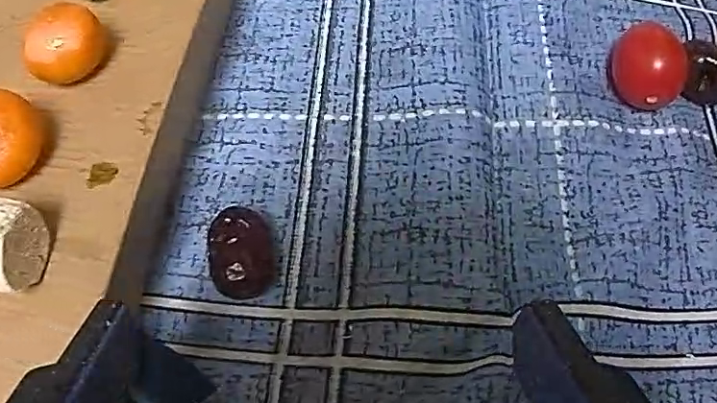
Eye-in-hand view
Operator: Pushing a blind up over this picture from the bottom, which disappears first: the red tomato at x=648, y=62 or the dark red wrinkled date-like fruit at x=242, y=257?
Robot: the dark red wrinkled date-like fruit
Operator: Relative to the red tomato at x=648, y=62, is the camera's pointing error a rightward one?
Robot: no
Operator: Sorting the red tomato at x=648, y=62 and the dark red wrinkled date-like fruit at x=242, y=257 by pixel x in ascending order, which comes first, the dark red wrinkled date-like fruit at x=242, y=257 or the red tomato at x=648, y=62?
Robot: the dark red wrinkled date-like fruit
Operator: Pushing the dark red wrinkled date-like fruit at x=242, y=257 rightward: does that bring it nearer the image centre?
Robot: yes
